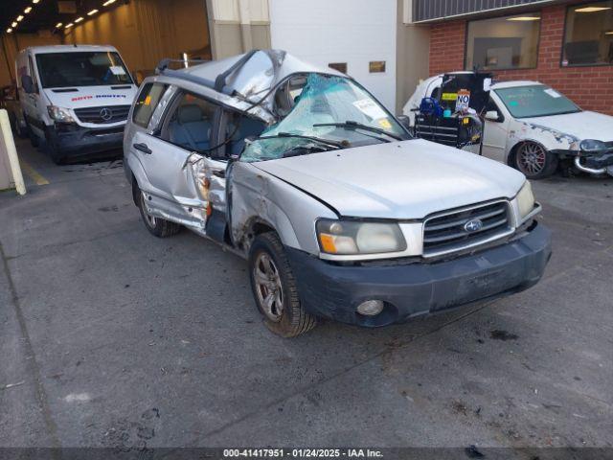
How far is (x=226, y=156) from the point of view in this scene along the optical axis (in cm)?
413

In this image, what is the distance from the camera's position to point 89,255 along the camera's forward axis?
5199mm

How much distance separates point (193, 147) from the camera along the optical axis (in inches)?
187

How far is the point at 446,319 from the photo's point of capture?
360cm

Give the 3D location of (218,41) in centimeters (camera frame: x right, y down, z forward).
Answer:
(-190, -408, 1065)

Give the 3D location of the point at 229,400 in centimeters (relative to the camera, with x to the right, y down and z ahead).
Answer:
(-44, 98, 282)

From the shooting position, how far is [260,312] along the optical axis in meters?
3.66

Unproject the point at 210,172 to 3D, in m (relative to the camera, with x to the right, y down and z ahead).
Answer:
(-0.81, -0.48, 4.11)

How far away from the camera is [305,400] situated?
281 centimetres

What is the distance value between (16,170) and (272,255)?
21.7 feet

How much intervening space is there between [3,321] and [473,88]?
711 cm

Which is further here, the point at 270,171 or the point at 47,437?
the point at 270,171

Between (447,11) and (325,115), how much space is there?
966 centimetres

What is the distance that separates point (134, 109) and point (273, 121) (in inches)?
94.9

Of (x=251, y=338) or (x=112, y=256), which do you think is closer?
(x=251, y=338)

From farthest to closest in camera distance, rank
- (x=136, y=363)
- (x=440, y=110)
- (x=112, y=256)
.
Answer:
(x=440, y=110) → (x=112, y=256) → (x=136, y=363)

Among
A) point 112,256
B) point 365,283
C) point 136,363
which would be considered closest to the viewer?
point 365,283

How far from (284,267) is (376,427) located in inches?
41.4

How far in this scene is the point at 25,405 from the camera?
9.30ft

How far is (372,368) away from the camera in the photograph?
3.09m

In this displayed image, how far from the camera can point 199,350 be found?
3.35m

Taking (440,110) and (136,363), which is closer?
(136,363)

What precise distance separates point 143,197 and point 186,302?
1822 millimetres
